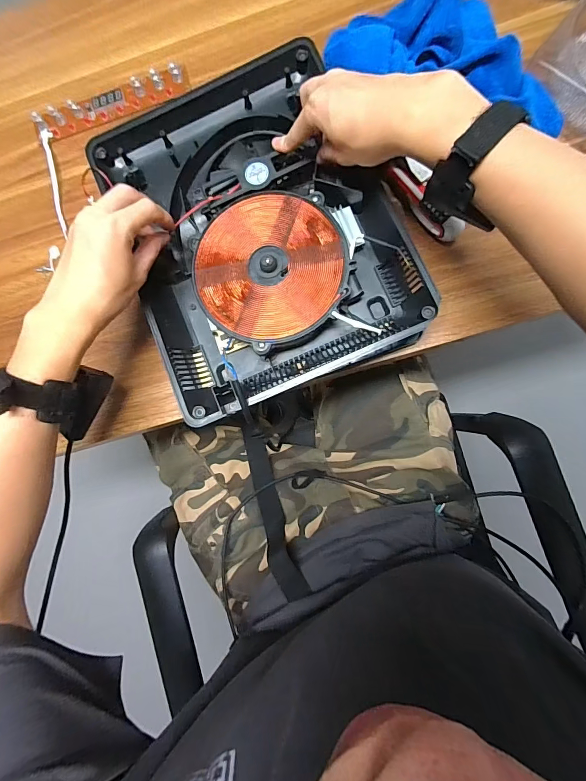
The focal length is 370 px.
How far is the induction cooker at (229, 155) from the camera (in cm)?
40.3
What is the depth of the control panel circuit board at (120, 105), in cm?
47.2
